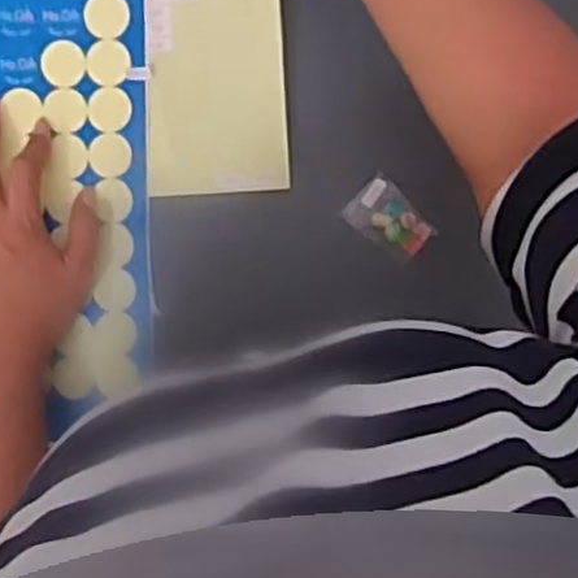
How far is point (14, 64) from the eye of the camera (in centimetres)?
56.4

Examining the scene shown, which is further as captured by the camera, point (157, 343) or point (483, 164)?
point (157, 343)

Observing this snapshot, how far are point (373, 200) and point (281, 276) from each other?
7.7 centimetres

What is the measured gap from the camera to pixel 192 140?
0.571 m

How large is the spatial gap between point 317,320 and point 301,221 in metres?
0.065

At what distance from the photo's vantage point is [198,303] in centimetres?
57.3

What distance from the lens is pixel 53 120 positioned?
1.866 feet

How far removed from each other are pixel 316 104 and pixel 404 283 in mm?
128

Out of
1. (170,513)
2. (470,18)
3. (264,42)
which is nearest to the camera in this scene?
(170,513)

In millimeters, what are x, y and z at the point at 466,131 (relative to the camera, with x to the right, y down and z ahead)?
(90, -79, 458)

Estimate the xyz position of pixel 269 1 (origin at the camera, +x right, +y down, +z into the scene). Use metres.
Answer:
(-0.013, -0.177, 0.556)

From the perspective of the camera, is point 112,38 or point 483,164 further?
point 112,38

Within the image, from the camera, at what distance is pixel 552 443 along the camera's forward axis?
29.4cm

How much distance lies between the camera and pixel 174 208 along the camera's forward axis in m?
0.572

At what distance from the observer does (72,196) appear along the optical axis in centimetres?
57.0

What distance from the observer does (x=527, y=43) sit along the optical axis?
0.434 meters

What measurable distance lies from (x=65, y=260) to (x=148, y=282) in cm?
6.0

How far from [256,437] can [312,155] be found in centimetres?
29.1

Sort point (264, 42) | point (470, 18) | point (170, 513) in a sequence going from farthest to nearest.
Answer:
1. point (264, 42)
2. point (470, 18)
3. point (170, 513)

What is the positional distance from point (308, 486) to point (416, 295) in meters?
0.294

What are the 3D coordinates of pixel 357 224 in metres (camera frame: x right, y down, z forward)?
(0.044, -0.042, 0.574)

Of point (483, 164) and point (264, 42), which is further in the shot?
point (264, 42)

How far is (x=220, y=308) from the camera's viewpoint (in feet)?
1.874
